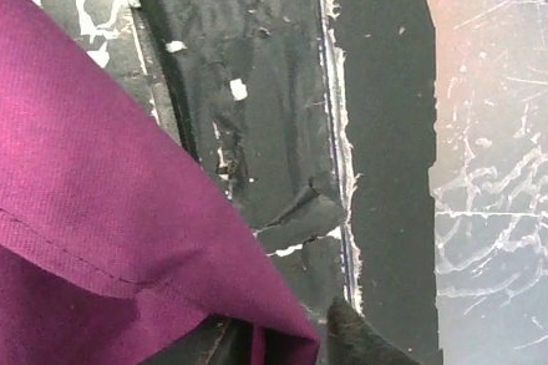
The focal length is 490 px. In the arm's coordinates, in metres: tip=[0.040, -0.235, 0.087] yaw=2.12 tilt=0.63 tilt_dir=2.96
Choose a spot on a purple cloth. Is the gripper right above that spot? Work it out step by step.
Purple cloth: at (71, 243)
Where the gripper would land: (214, 222)
Offset right in the image ≈ -0.056 m
Offset up in the image ≈ 0.026 m, ignoring height (the point only appears below the landing spot because of the viewpoint)
Image right, in the arm's axes = (cos(yaw), sin(yaw)) = (cos(2.12), sin(2.12)) = (-0.522, 0.853)
Image up, in the arm's axes = (-sin(yaw), cos(yaw)) = (-0.853, -0.522)
Move = offset right × image right + offset up × image up = -0.056 × (-0.522, 0.853) + 0.026 × (-0.853, -0.522) = (0.007, -0.061) m
Goal = tip + move = (0.040, -0.235) + (0.007, -0.061) = (0.047, -0.296) m
Distance to move = √(0.007² + (-0.061)²) = 0.061 m
Lined up (within 0.02 m)? 0.061 ≥ 0.02, so no
